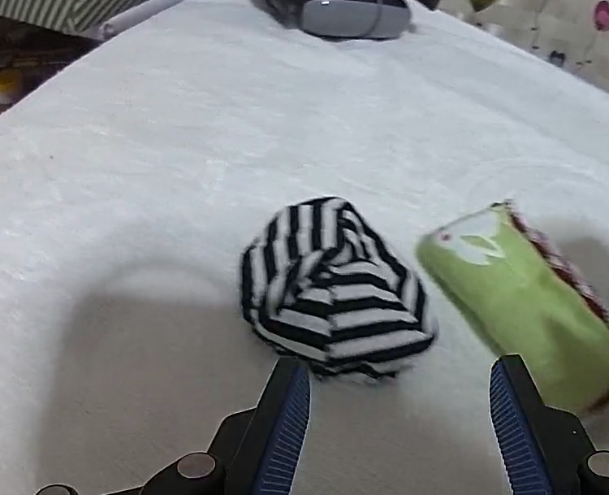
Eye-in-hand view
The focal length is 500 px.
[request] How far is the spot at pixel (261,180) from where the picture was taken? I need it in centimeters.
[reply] Estimated at 25.7 cm.
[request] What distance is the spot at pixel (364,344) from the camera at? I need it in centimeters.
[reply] The depth is 17.6 cm.
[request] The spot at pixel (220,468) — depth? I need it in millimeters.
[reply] 81 mm, roughly.
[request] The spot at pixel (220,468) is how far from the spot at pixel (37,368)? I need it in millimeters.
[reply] Close to 115 mm.
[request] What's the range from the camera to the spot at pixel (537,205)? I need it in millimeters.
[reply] 297 mm, roughly.
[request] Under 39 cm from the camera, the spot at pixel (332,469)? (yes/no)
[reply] yes
